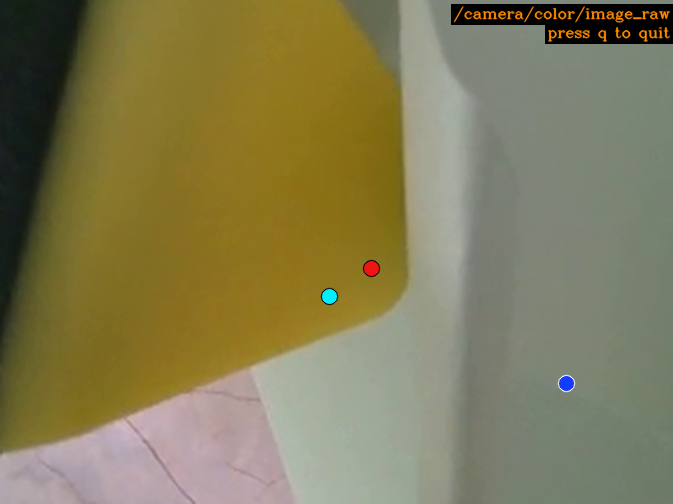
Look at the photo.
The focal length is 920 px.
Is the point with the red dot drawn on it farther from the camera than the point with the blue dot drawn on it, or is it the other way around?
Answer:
the point with the blue dot drawn on it
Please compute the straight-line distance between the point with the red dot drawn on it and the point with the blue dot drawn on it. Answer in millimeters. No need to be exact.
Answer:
39mm
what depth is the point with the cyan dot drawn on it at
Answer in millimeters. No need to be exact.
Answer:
69mm
